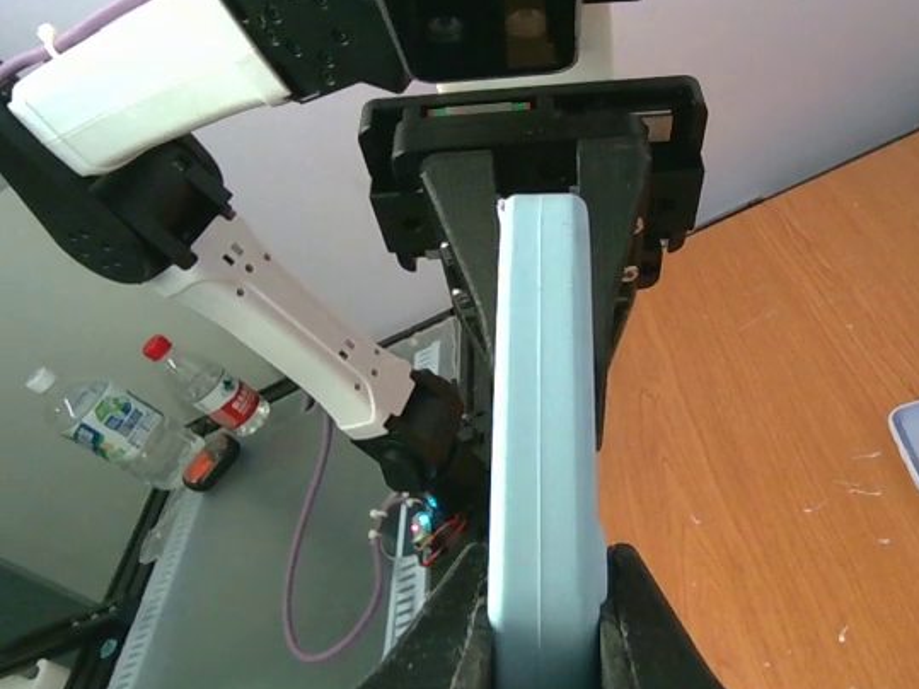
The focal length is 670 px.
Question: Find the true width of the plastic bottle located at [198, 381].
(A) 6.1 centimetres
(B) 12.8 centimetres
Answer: A

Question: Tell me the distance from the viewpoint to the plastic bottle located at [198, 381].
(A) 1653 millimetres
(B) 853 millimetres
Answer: B

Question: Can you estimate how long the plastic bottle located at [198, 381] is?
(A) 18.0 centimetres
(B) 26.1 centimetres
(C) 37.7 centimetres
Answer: A

